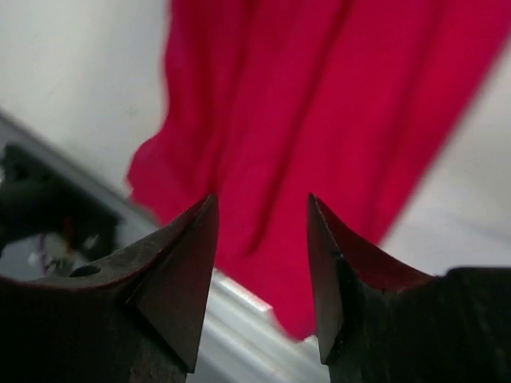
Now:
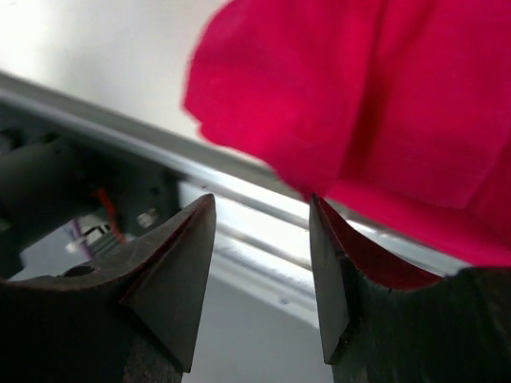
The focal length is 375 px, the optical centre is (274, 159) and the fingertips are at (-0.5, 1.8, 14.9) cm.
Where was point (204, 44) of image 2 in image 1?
[138, 153]
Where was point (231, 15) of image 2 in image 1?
[151, 146]
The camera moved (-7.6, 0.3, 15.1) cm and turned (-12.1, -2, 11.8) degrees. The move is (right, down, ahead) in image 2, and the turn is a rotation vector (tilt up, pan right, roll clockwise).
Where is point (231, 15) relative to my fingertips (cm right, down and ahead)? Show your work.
Match in image 1: (151, 146)
Lens distortion: small
Corrected for the turn = (151, 146) rotated by (12.1, 2, -11.8) degrees = (154, 91)
Disparity in x = 154 − 231 = -77 px
Pixels from centre = 154 − 274 = -120 px
Depth = (focal length × move right − pixels from centre × move ahead) / disparity = (375 × (-7.6) − (-120) × 15.1) / (-77) = (-2850 − (-1812)) / (-77) = -1038 / (-77) = 13.5 cm
Right of the camera = (x − centre x) × depth / focal length = (231 − 274) × 13.5 / 375 = -1.5 cm
Down from the camera = (y − centre y) × depth / focal length = (15 − 159) × 13.5 / 375 = -5.2 cm
From the fingertips = (right, down, depth) − fingertips = (-1.5, -5.2, 13.5) − (-0.5, 1.8, 14.9) = (-1.0, -7.0, -1.4) cm
Between the fingers? no
